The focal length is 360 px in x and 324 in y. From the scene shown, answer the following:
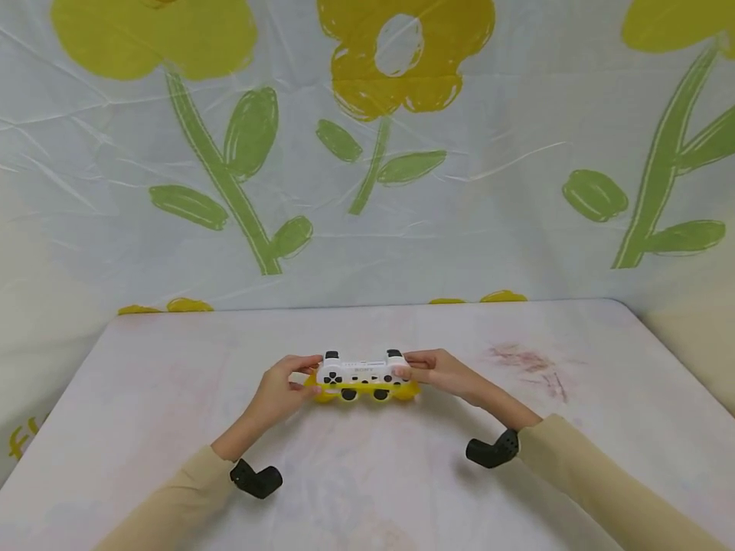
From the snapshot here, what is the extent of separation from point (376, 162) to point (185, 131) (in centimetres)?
26.4

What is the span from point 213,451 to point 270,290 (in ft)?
1.155

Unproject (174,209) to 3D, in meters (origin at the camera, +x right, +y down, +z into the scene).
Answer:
(-0.305, -0.114, 0.531)

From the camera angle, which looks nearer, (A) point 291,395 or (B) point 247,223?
(A) point 291,395

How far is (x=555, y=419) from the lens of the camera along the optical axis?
1.363 feet

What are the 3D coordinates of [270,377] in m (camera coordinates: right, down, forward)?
(-0.129, 0.148, 0.461)

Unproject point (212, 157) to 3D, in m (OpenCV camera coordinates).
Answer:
(-0.222, -0.186, 0.488)

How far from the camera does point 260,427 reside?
40.5cm

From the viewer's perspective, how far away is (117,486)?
1.502ft

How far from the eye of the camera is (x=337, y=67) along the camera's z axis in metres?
0.417

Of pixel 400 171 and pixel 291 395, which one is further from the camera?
pixel 400 171

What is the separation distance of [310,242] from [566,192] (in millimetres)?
394

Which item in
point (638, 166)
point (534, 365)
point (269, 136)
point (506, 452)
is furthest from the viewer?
point (534, 365)

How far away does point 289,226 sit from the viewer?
0.571m

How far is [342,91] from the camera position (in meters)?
0.435

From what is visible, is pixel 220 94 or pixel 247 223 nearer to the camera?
pixel 220 94

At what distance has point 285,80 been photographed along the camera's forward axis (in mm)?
415

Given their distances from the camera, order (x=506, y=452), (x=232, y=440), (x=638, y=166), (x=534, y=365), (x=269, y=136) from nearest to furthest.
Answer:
(x=232, y=440) < (x=506, y=452) < (x=269, y=136) < (x=638, y=166) < (x=534, y=365)

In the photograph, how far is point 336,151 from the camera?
485 millimetres

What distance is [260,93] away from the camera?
0.434m

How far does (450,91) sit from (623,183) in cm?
30.6

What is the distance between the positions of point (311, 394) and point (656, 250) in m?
0.619

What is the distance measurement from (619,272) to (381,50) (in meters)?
0.585
